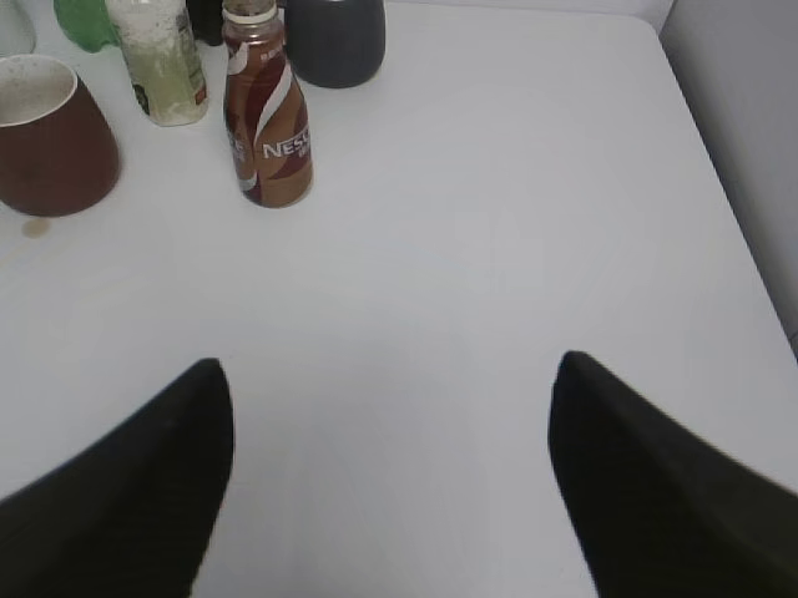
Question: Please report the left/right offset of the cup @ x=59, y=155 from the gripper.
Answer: 214 mm to the left to line up with the cup @ x=59, y=155.

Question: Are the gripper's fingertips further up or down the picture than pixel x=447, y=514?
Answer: The gripper's fingertips are further up in the picture.

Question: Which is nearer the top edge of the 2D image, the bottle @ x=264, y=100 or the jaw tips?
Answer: The bottle @ x=264, y=100 is closer to the top edge than the jaw tips.

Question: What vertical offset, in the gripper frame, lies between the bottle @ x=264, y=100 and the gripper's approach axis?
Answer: You need 14 mm up.

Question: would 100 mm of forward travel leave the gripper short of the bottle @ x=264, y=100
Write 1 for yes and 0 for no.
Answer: 1

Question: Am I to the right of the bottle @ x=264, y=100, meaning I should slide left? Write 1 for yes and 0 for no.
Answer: 1

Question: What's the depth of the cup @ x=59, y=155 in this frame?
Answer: Looks like 404 mm.

